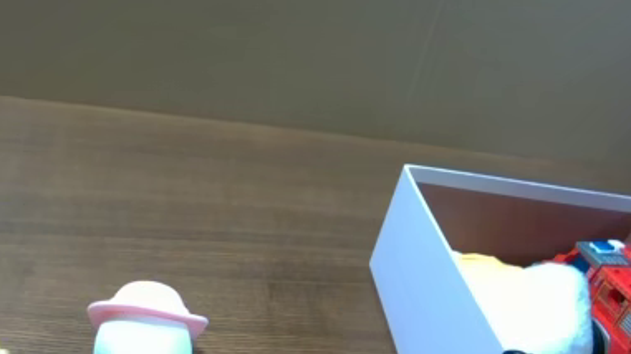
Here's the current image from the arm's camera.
Is the gap between the camera and the point at [608, 70] smaller than 1000 mm?
yes

What distance separates the point at [454, 2] from the camera?
600 mm

Let me know the depth of the point at [466, 315].
276 mm

closer one? the point at [224, 334] / the point at [512, 138]
the point at [224, 334]

Is it the case that the point at [413, 212] lies farther from the camera than the point at [597, 2]?
no

Estimate the real-world distance between the point at [413, 212] and the point at [454, 2].
329 mm

